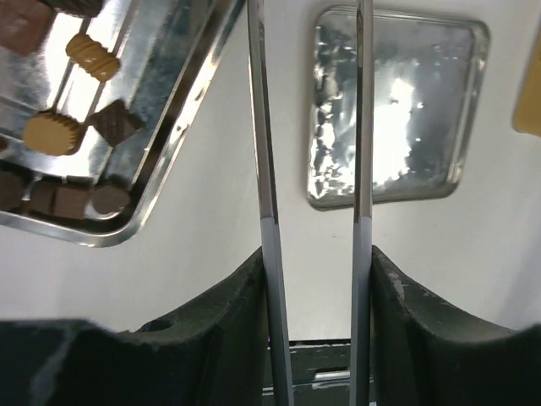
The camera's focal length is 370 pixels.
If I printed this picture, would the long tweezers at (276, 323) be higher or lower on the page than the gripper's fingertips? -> lower
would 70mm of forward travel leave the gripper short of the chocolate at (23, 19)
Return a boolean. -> true
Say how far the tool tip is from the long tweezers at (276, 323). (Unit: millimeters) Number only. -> 37
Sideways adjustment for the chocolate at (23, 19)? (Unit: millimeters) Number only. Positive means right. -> -182
